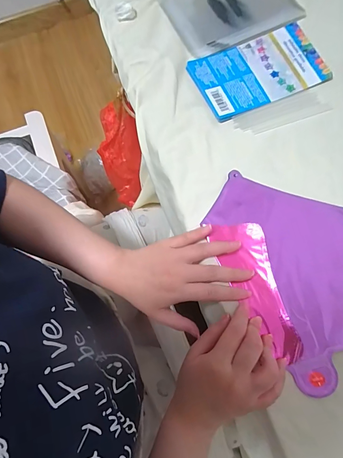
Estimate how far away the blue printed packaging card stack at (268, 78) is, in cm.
42.5
